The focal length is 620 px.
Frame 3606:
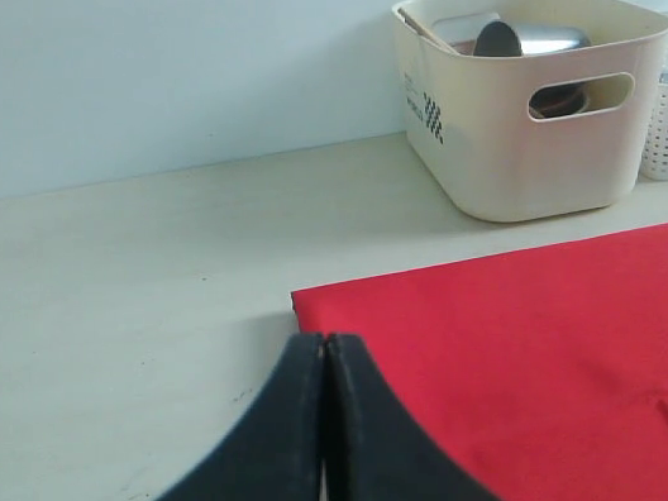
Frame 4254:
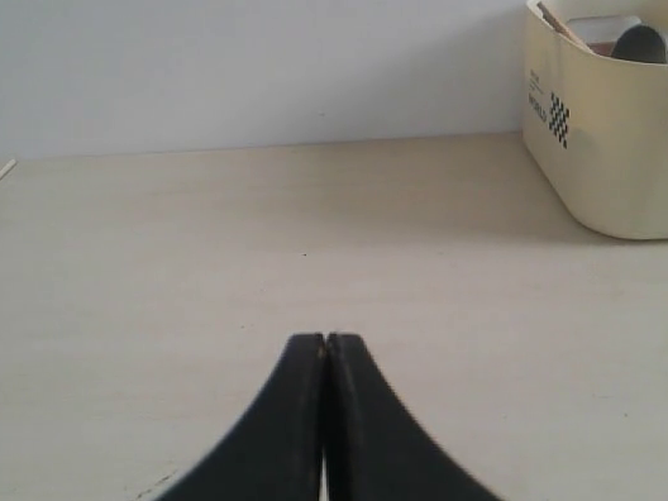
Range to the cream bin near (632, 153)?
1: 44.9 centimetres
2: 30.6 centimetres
1: 44.9 centimetres
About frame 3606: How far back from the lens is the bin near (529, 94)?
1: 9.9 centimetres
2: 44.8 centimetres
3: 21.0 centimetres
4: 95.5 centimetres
2: 44.8 centimetres
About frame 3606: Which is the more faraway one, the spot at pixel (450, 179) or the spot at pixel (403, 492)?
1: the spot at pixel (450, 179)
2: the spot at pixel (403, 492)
1: the spot at pixel (450, 179)
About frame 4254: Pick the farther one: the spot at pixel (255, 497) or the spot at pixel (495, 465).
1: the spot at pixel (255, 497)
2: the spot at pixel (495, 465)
2: the spot at pixel (495, 465)
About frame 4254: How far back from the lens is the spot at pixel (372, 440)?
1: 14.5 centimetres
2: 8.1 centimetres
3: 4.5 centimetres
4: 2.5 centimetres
2: 8.1 centimetres
